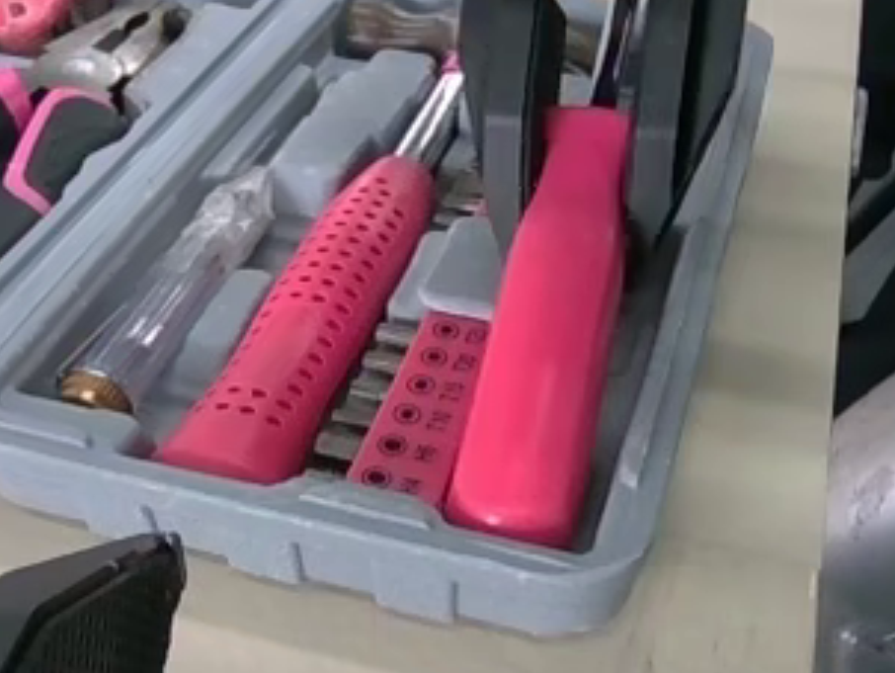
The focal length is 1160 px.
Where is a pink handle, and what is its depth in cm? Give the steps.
Pixel: (526, 463)
Endpoints: (495, 307), (613, 336)
Size in pixels = √((613 - 495)² + (336 - 307)²) = 122 px
True size ≈ 2.1 cm
Depth = focal length · true size / size in pixels = 1160 · 2.1 / 122 = 20.0 cm
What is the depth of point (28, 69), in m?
0.279
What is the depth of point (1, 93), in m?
0.264
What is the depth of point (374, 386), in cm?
21.0
